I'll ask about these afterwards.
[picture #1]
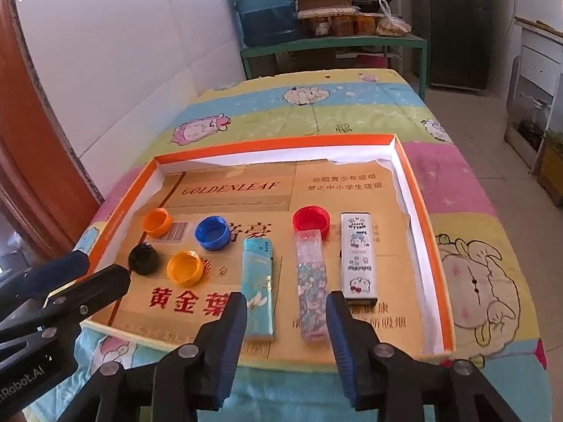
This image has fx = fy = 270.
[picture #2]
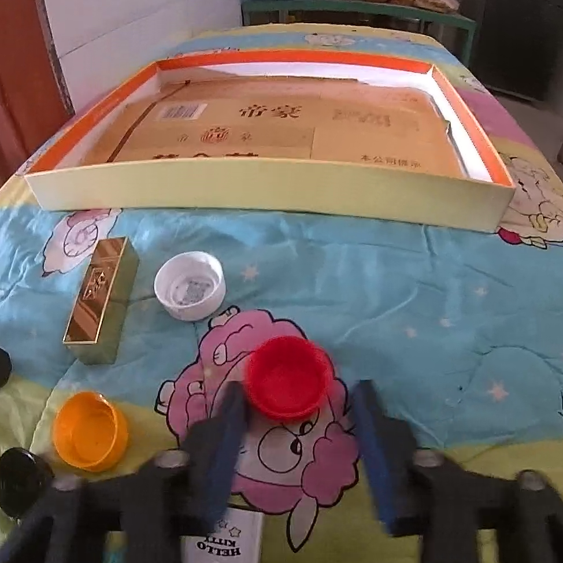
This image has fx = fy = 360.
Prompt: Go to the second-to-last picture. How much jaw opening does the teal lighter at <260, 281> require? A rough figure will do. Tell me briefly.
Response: Around 2 cm across.

